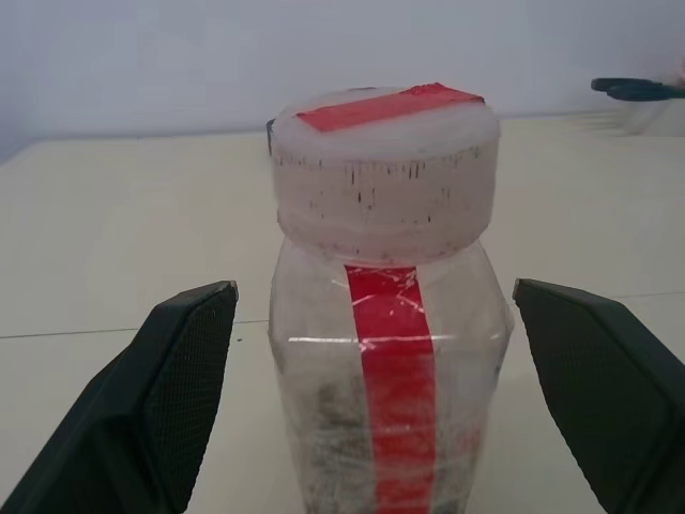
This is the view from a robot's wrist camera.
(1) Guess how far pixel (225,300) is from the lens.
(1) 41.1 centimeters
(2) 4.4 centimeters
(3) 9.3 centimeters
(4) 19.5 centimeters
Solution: (3)
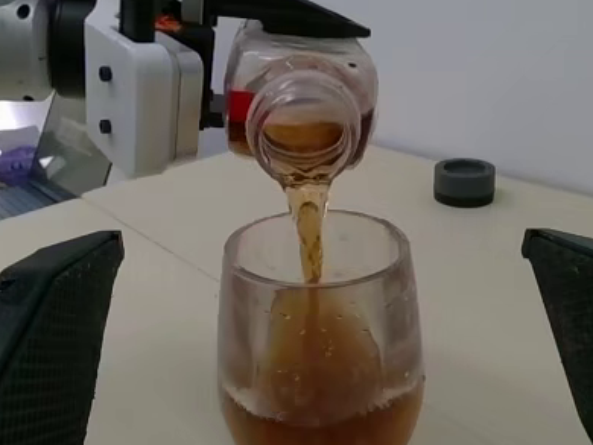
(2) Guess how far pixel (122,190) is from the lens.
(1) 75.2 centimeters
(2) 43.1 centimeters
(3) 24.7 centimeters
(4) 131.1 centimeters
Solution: (1)
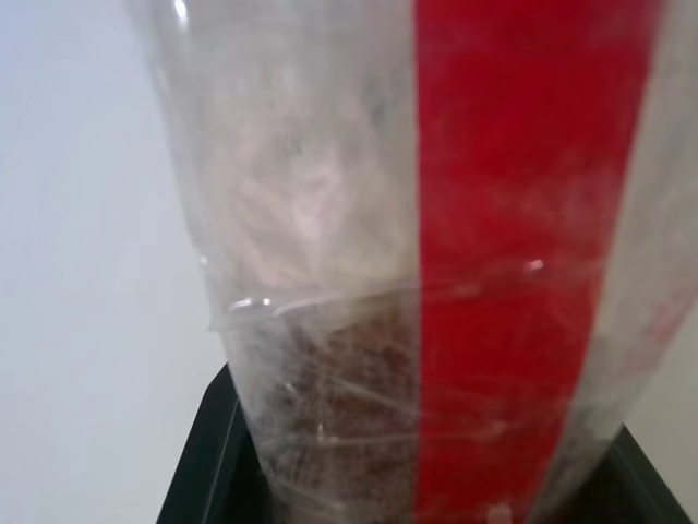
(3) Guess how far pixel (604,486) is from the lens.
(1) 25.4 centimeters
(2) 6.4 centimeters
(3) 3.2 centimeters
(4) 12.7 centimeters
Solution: (2)
